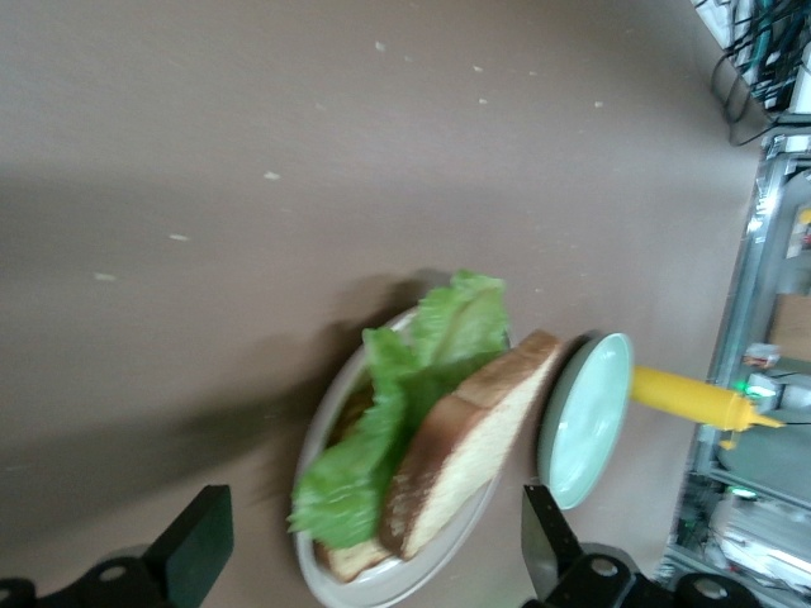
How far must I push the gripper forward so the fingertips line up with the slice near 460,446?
59 millimetres

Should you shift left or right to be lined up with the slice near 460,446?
Right

